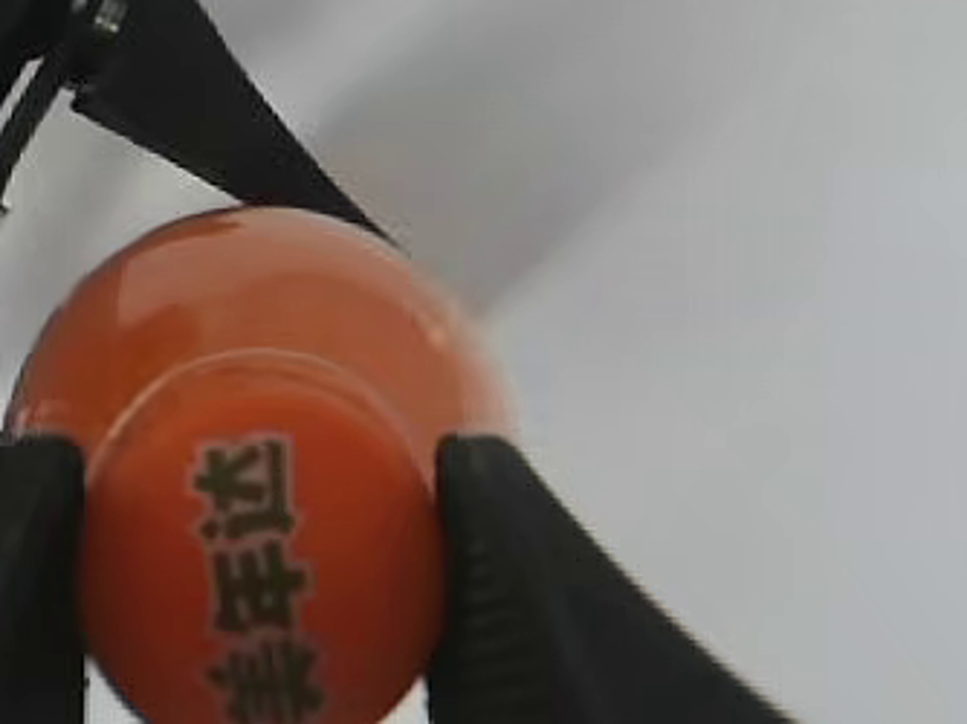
How far from the camera would you say the orange cap at (264, 600) is? Answer: About 10cm
